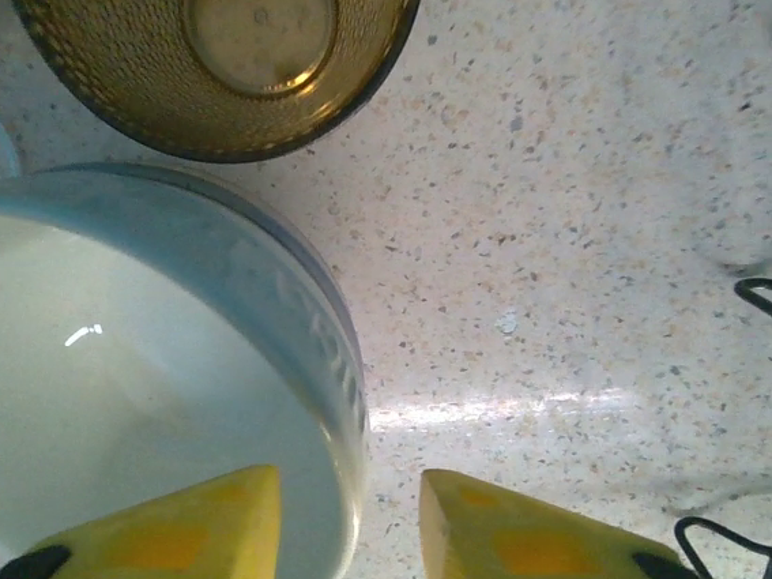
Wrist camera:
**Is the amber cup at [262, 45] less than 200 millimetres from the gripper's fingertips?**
yes

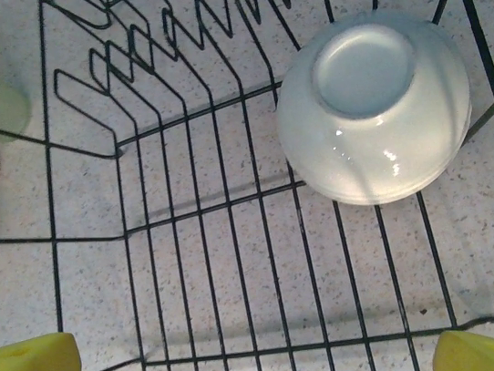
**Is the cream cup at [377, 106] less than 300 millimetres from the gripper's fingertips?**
yes

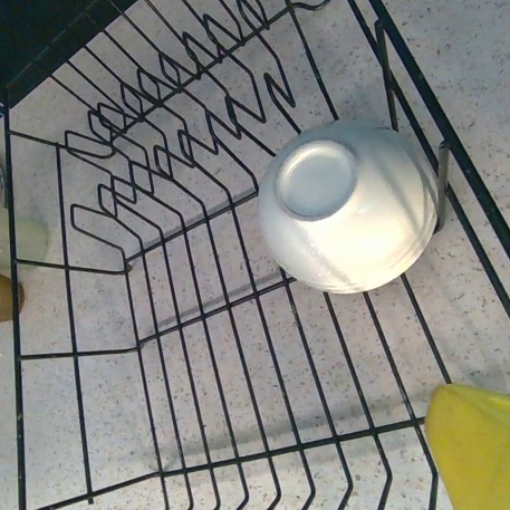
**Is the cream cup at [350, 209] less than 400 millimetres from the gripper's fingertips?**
yes

